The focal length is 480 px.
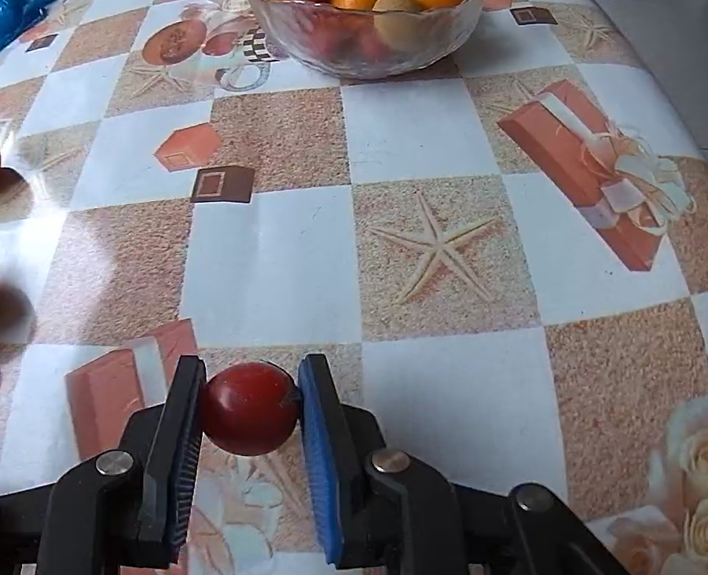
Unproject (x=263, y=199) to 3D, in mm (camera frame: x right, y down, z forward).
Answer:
(-36, -35, 187)

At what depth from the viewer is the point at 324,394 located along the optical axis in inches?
4.03

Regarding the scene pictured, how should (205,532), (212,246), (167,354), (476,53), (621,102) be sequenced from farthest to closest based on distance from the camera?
(476,53) → (621,102) → (212,246) → (167,354) → (205,532)

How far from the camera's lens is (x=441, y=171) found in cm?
19.0

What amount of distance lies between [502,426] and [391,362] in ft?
0.136

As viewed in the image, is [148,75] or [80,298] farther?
[148,75]

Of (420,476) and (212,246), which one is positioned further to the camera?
(212,246)

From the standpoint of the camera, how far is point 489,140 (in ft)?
0.650

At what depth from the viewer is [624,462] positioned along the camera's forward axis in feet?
0.427

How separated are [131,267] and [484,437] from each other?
0.141 m

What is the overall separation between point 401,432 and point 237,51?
8.54 inches

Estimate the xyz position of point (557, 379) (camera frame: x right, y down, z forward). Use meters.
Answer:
(0.067, 0.030, 0.146)

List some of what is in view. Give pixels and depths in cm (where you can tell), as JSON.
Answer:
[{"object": "small red fruit", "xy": [250, 408], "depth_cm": 10.6}, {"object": "glass bowl", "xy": [362, 52]}]

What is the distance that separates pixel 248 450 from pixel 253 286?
7.1 centimetres

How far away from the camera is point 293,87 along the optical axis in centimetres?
22.3

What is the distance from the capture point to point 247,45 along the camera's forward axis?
246 millimetres

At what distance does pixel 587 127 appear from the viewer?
0.641 ft

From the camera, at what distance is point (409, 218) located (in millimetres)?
179
